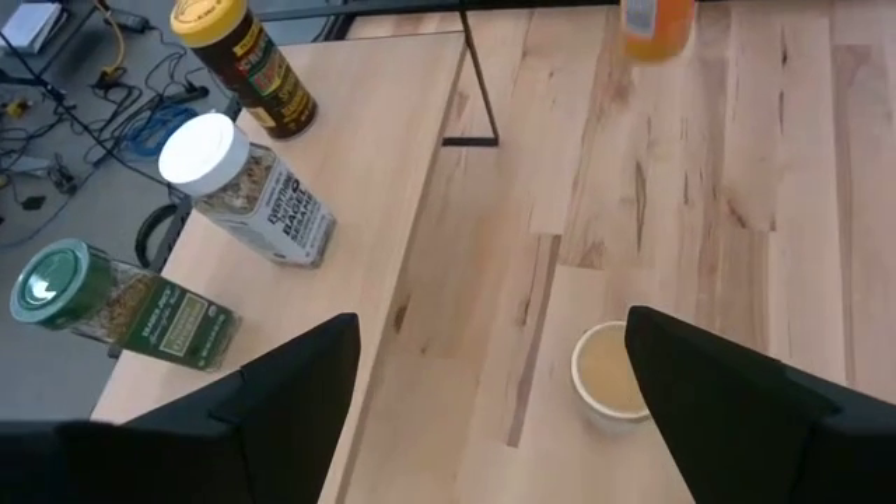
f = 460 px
1. If the robot picked up the green-lidded jar at (x=81, y=293), which way would it have to carry it in the image to reach the white lid at (x=203, y=156), down or up?
Up.
2. Would the robot find the white-lidded jar at (x=247, y=191) narrow enough for its fingers, which open to 80 millimetres? Write 1 for yes and 0 for no.
1
3. In the image, going from the tan lid at (x=206, y=20) to the white-lidded jar at (x=247, y=191), is the direction up or down?
Down.
4. So in this shot, is the green-lidded jar at (x=81, y=293) right or left of the white-lidded jar at (x=247, y=191)?
Left.
5. If the fingers spread to 20 millimetres, is the white lid at (x=203, y=156) narrow enough for them? Write 1 for yes and 0 for no.
0
